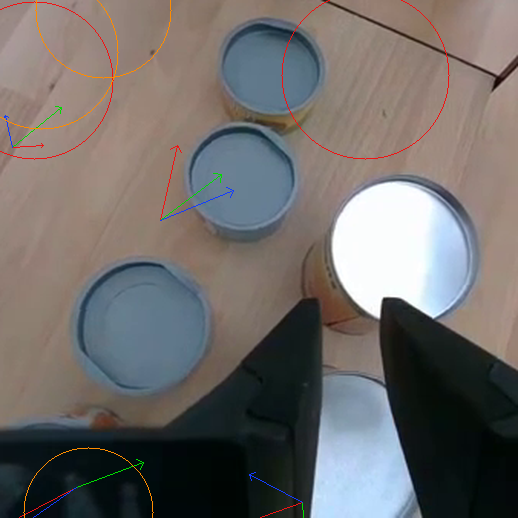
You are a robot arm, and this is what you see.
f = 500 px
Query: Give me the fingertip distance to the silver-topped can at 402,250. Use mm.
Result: 112
